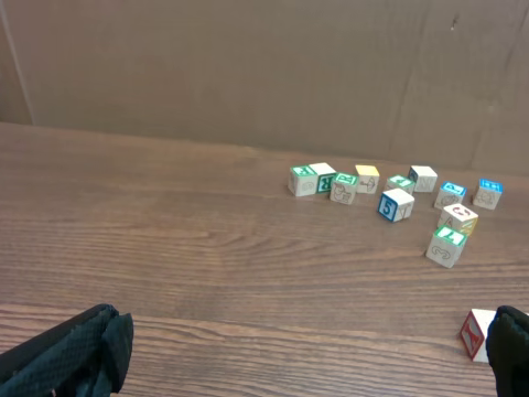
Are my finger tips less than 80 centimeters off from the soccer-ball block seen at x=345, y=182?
Yep
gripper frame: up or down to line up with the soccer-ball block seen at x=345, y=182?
Down
